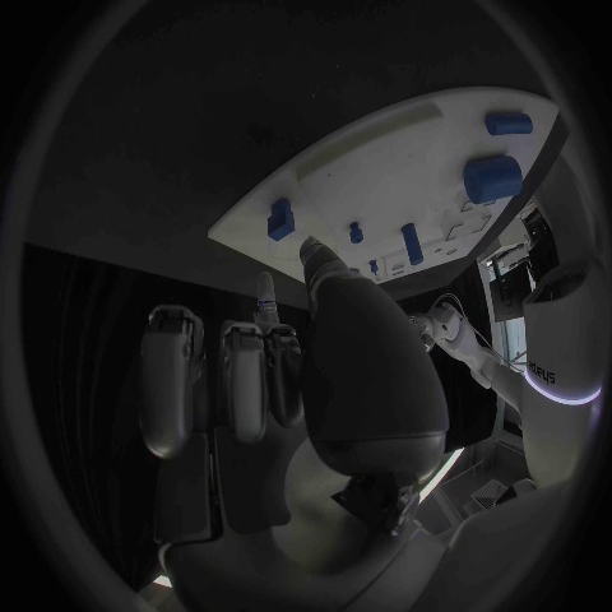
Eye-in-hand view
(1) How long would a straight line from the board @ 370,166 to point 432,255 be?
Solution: Estimated: 27.2 centimetres.
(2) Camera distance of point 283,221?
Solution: Approximately 13.3 centimetres.
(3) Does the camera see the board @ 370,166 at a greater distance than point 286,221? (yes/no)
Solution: no
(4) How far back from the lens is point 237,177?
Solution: Depth: 12.0 centimetres.
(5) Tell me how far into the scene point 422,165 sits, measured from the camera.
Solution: Depth: 9.6 centimetres.
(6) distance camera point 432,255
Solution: 27.5 centimetres from the camera.
